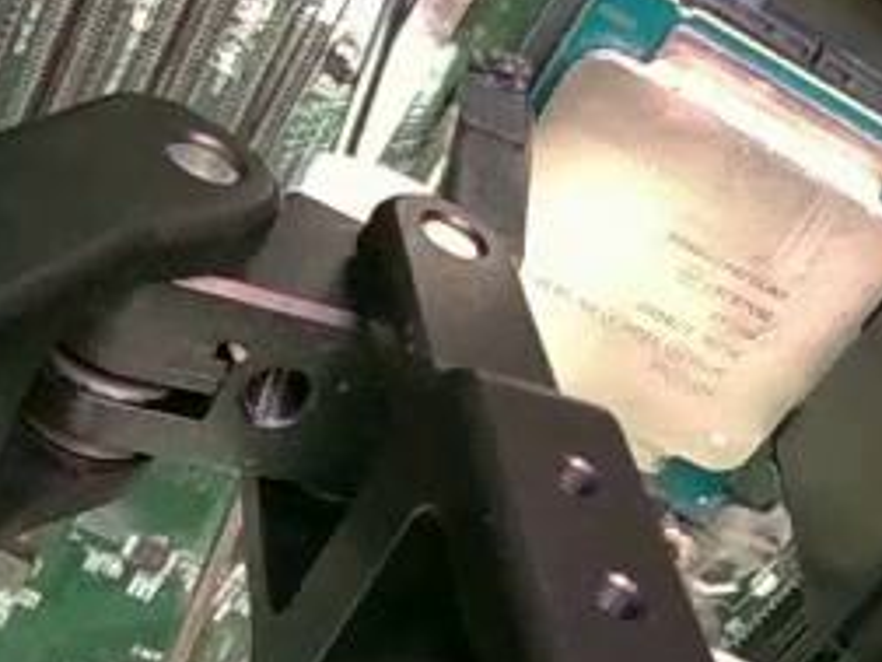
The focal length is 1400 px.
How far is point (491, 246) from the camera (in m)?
0.111
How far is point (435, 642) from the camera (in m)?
0.079
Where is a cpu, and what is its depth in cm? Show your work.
Pixel: (740, 211)
Edges: (544, 79), (844, 343)
Apparent size = √((844 - 544)² + (343 - 79)²) = 400 px
Real size ≈ 4.4 cm
Depth = focal length × real size / apparent size = 1400 × 4.4 / 400 = 15.4 cm
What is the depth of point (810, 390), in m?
0.157
